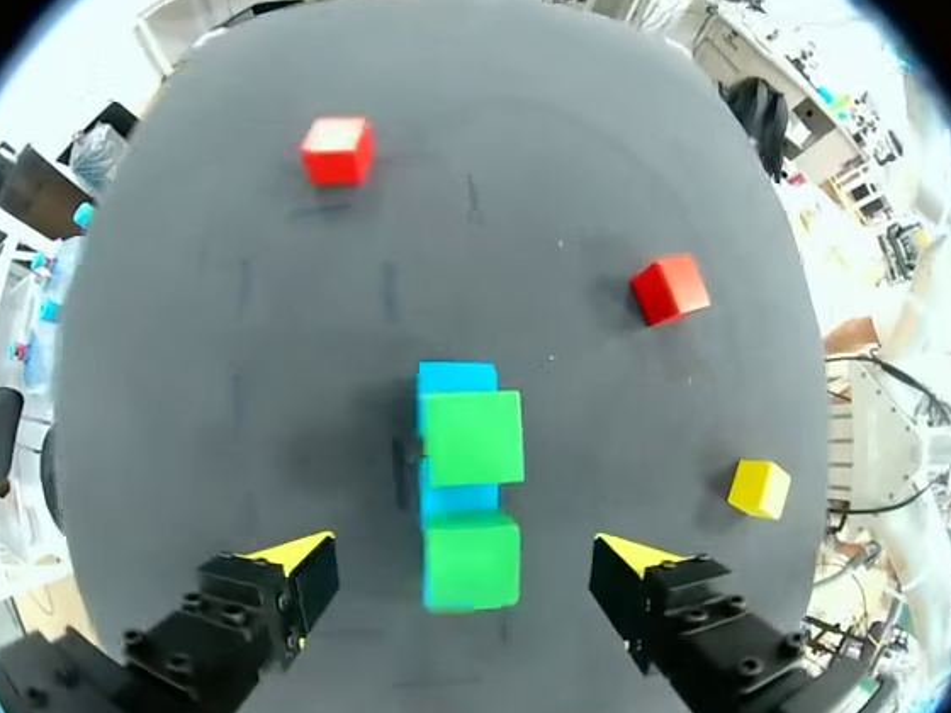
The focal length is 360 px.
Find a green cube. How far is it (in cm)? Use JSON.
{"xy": [471, 426], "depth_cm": 11.1}
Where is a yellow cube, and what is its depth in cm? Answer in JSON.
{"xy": [761, 484], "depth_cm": 15.7}
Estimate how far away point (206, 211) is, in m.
0.163
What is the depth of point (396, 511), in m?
0.164
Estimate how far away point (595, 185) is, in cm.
18.8
